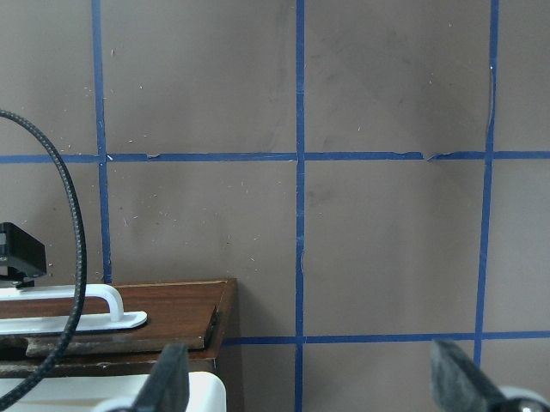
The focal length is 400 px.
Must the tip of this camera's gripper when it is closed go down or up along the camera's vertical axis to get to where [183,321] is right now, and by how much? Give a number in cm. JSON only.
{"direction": "down", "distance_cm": 5.4}

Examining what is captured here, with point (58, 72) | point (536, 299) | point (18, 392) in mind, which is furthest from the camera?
point (536, 299)

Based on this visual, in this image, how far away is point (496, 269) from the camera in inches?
20.49

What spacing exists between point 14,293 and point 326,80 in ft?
1.332

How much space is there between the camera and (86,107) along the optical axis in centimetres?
48.8

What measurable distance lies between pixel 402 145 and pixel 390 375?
30.4 cm

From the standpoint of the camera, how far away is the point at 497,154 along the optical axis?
1.655ft

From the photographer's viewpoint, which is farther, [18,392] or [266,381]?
[266,381]

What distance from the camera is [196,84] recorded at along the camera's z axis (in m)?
0.488

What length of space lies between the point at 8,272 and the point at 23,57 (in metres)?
0.270

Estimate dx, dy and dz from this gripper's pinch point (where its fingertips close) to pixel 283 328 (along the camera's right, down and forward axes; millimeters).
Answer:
(-3, 103, 363)

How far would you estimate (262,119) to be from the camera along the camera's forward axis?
494mm

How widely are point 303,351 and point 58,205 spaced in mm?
366

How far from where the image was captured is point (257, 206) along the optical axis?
1.660 ft

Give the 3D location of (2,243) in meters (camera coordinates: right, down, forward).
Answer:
(-0.229, 0.031, 0.332)

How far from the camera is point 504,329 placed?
20.84 inches

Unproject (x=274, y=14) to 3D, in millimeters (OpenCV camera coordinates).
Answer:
(-3, -231, 481)

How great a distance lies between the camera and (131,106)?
1.605ft

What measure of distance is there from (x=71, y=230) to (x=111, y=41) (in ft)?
0.781

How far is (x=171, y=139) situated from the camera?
0.495m

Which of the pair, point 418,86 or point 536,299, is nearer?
point 418,86

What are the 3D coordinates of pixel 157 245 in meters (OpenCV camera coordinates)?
(-0.151, 0.050, 0.509)

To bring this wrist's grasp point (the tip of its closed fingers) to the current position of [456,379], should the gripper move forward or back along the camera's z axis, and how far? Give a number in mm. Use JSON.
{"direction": "back", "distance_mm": 37}

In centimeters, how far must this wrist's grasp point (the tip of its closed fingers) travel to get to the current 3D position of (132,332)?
25.3

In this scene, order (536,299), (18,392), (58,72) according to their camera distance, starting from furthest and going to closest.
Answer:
(536,299)
(58,72)
(18,392)

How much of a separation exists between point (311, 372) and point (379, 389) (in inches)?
3.73

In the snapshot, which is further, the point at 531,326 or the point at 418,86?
the point at 531,326
